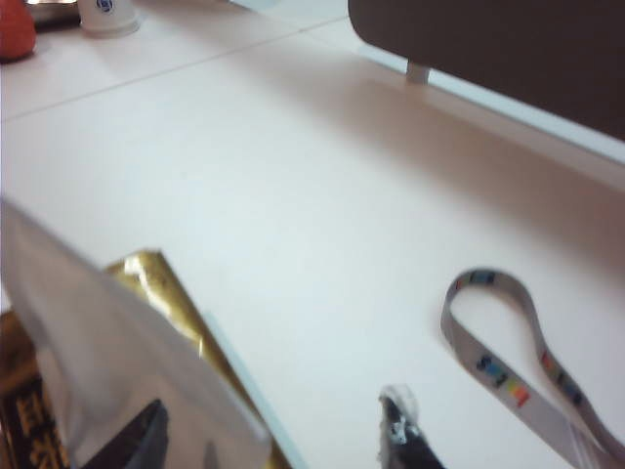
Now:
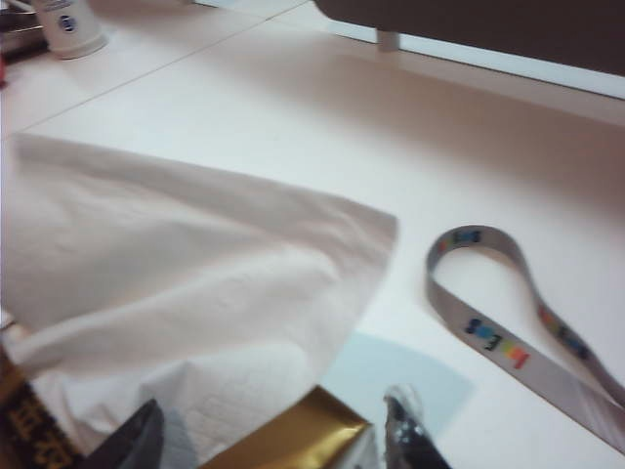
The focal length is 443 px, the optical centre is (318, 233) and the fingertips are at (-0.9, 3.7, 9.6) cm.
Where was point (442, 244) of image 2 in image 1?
[460, 282]
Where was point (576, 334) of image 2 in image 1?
[574, 382]
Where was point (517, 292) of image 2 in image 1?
[523, 336]
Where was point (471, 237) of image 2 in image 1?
[485, 279]
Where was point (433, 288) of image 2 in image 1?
[450, 322]
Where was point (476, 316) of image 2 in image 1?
[485, 353]
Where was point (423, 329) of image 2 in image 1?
[435, 360]
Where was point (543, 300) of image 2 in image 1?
[546, 346]
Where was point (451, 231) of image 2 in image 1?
[470, 271]
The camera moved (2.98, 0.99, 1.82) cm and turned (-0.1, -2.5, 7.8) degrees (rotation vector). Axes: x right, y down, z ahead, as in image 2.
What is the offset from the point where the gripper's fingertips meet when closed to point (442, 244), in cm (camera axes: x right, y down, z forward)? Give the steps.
Match in image 1: (460, 282)
Lens distortion: small
Corrected for the turn = (460, 282) rotated by (0.1, 2.5, -7.8) degrees = (487, 261)
Parallax in x = 487 - 442 = 45 px
Pixels from centre = 487 - 318 = 169 px
Depth = (focal length × move right - pixels from centre × move ahead) / parallax = (443 × 2.98 - 169 × 1.82) / 45 = (1320.14 - 307.58) / 45 = 1012.56 / 45 = 22.5 cm
Right of the camera = (x - centre x) × depth / focal length = (442 - 318) × 22.5 / 443 = 6.3 cm
Down from the camera = (y - centre y) × depth / focal length = (244 - 233) × 22.5 / 443 = 0.6 cm
Offset = (right, down, depth) - fingertips = (6.3, 0.6, 22.5) - (-0.9, 3.7, 9.6) = (7.2, -3.1, 12.9) cm
Would closing now pinch that exact spot? no
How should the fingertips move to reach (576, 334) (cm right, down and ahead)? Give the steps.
Match in image 1: (574, 382)
Lens distortion: small
Corrected for the turn = (574, 382) rotated by (0.1, 2.5, -7.8) degrees = (619, 347)
Parallax in x = 619 - 576 = 43 px
Pixels from centre = 619 - 318 = 301 px
Depth = (focal length × move right - pixels from centre × move ahead) / parallax = (443 × 2.98 - 301 × 1.82) / 43 = (1320.14 - 547.82) / 43 = 772.32 / 43 = 18.0 cm
Right of the camera = (x - centre x) × depth / focal length = (576 - 318) × 18.0 / 443 = 10.5 cm
Down from the camera = (y - centre y) × depth / focal length = (334 - 233) × 18.0 / 443 = 4.1 cm
Offset = (right, down, depth) - fingertips = (10.5, 4.1, 18.0) - (-0.9, 3.7, 9.6) = (11.4, 0.4, 8.4) cm
Would closing now pinch that exact spot? no
